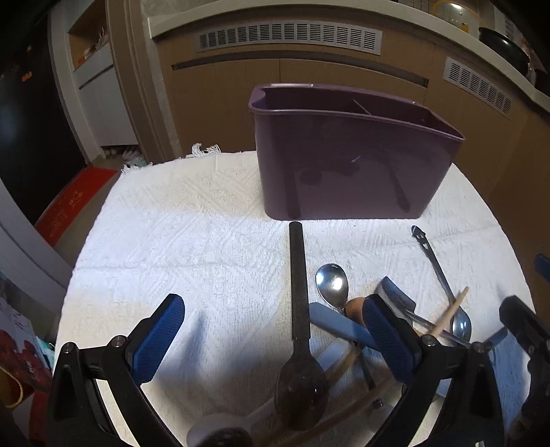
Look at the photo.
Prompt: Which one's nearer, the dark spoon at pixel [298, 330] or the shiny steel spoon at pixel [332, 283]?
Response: dark spoon

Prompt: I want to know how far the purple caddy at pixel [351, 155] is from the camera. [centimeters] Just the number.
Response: 14.1

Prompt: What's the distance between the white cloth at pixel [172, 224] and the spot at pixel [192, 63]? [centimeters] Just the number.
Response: 73.7

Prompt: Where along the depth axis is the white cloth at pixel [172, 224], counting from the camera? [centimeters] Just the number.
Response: 20.2

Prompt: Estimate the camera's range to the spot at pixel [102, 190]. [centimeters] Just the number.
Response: 113.2

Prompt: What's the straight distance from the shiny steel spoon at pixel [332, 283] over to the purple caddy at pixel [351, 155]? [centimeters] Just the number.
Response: 9.8

